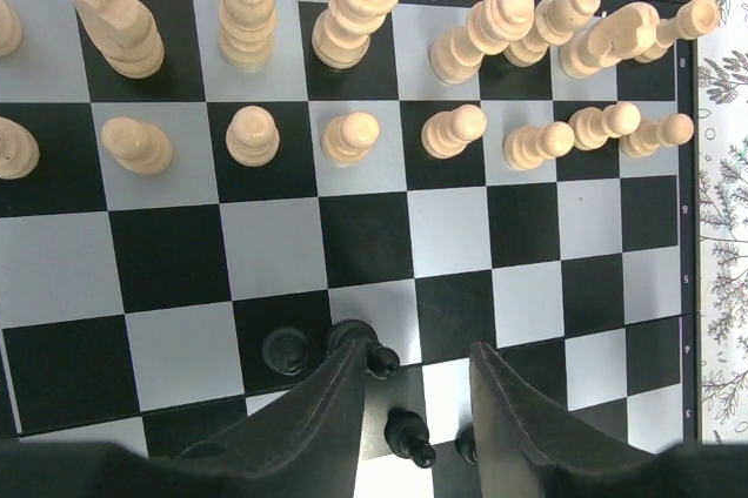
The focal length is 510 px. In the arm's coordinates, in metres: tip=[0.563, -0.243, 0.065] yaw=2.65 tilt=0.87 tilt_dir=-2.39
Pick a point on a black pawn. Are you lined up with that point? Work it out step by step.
Black pawn: pixel (405, 431)
Going straight down, the gripper lands at: (385, 332)
Error right in the image ≈ 0.006 m
Error up in the image ≈ -0.035 m
Image right, in the arm's axes = (cos(yaw), sin(yaw)) = (cos(2.65), sin(2.65)) = (-0.882, 0.472)
Image up, in the arm's axes = (-sin(yaw), cos(yaw)) = (-0.472, -0.882)
Move = error right × image right + error up × image up = 0.006 × (-0.882, 0.472) + (-0.035) × (-0.472, -0.882) = (0.011, 0.034) m
Goal = tip + move = (0.563, -0.243) + (0.011, 0.034) = (0.574, -0.209) m
Distance to move = √(0.011² + 0.034²) = 0.036 m
Lined up (within 0.02 m)? 0.036 ≥ 0.02, so no
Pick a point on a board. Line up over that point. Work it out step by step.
Board: pixel (121, 278)
Going straight down, the gripper lands at: (385, 332)
Error right in the image ≈ -0.084 m
Error up in the image ≈ 0.021 m
Image right, in the arm's axes = (cos(yaw), sin(yaw)) = (cos(2.65), sin(2.65)) = (-0.882, 0.472)
Image up, in the arm's axes = (-sin(yaw), cos(yaw)) = (-0.472, -0.882)
Move = error right × image right + error up × image up = -0.084 × (-0.882, 0.472) + 0.021 × (-0.472, -0.882) = (0.064, -0.058) m
Goal = tip + move = (0.563, -0.243) + (0.064, -0.058) = (0.627, -0.301) m
Distance to move = √(0.064² + (-0.058)²) = 0.086 m
Lined up to begin with (within 0.02 m)? 0.086 ≥ 0.02, so no
